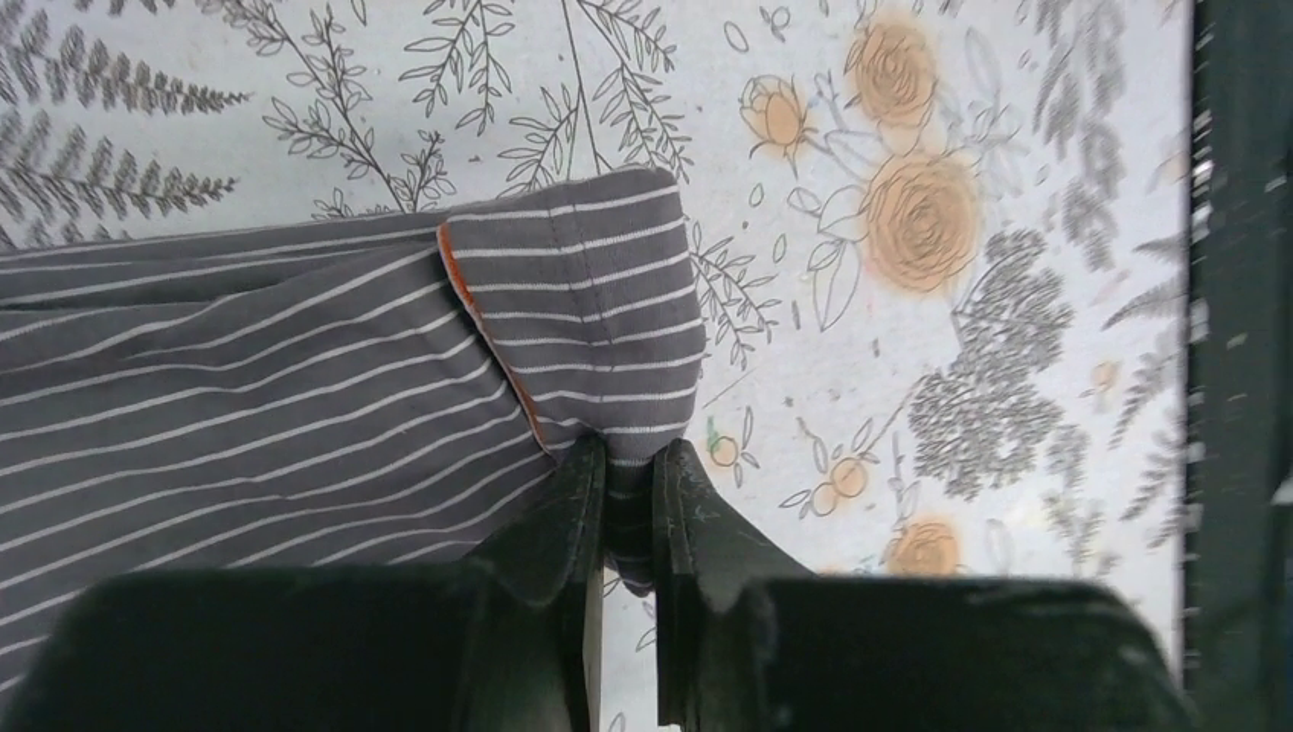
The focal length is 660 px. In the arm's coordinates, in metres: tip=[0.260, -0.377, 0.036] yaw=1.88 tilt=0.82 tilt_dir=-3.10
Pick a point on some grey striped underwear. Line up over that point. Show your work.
Grey striped underwear: pixel (302, 395)
Where the gripper would land: (616, 437)
Error right in the image ≈ -0.071 m
Error up in the image ≈ 0.014 m
Image right, in the arm's axes = (cos(yaw), sin(yaw)) = (cos(1.88), sin(1.88)) = (-0.304, 0.953)
Image up, in the arm's axes = (-sin(yaw), cos(yaw)) = (-0.953, -0.304)
Move = error right × image right + error up × image up = -0.071 × (-0.304, 0.953) + 0.014 × (-0.953, -0.304) = (0.008, -0.072) m
Goal = tip + move = (0.260, -0.377) + (0.008, -0.072) = (0.268, -0.449) m
Length of the move = √(0.008² + (-0.072)²) = 0.072 m
Lined up to begin with (within 0.02 m)? 0.072 ≥ 0.02, so no
